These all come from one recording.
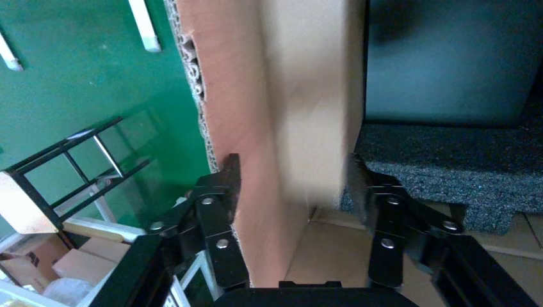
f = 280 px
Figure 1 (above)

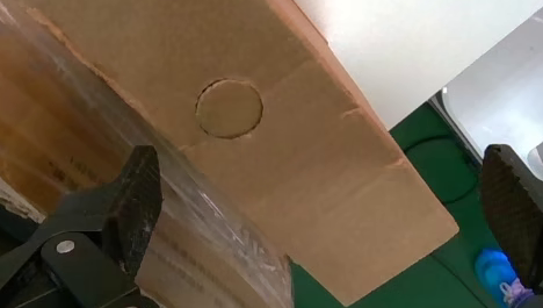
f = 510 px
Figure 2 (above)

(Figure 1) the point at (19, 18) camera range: 115.6 cm
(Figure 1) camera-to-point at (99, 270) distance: 103.3 cm
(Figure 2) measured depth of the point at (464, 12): 39.0 cm
